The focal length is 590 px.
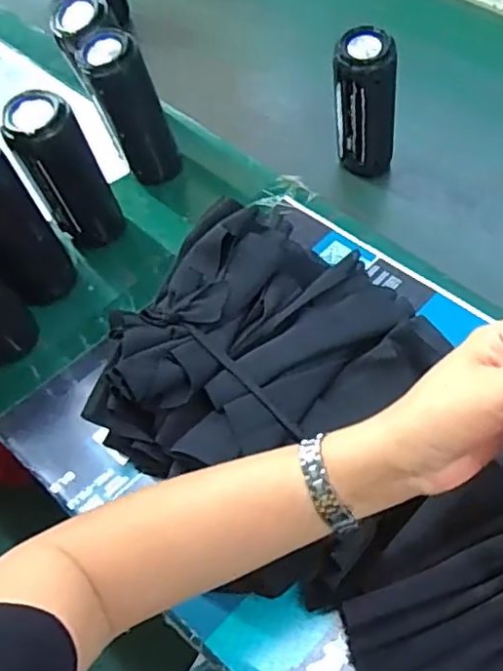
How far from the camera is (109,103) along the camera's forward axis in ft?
2.057

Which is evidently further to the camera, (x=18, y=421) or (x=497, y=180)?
(x=497, y=180)

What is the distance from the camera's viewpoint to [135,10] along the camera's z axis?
98.3 centimetres

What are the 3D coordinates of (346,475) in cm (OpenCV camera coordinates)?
(5.1, 7.5, 30.5)

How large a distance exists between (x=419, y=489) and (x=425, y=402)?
0.052m

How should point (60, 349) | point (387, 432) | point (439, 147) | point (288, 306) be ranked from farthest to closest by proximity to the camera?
point (439, 147) → point (60, 349) → point (288, 306) → point (387, 432)

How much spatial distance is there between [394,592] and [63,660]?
8.04 inches

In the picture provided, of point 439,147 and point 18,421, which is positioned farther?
point 439,147

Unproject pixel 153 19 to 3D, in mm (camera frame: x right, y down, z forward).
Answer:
(-138, -472, 974)

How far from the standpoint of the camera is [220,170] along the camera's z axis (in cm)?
69.3

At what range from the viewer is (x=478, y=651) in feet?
1.131

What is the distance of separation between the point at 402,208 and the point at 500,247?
0.380 ft

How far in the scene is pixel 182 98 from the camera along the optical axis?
835mm

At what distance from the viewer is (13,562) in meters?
0.338

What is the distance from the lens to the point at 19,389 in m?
0.587

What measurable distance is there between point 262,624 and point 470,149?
57.1 cm

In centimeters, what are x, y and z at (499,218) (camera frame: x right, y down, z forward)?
(27.8, -12.9, 63.8)

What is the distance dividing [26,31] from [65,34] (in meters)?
0.295

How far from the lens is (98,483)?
492 mm

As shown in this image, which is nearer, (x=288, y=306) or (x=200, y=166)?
(x=288, y=306)

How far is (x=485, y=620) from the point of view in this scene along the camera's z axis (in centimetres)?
34.5

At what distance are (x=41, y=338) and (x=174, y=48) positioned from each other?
0.541 meters

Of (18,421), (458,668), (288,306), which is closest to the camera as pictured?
(458,668)
